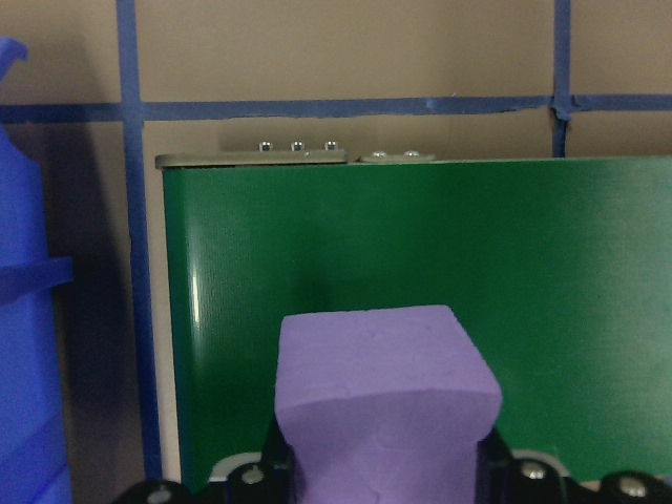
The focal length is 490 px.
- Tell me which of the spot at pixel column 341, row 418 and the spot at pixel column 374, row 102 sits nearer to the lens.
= spot at pixel column 341, row 418
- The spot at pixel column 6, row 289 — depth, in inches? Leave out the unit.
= 8.2
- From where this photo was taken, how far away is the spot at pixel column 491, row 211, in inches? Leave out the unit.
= 8.4
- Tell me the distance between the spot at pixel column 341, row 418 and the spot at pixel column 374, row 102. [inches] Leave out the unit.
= 7.6
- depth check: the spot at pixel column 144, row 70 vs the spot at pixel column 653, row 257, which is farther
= spot at pixel column 144, row 70
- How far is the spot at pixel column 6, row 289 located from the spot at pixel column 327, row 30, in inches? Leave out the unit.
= 8.0
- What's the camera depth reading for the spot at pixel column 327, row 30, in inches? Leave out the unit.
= 10.6
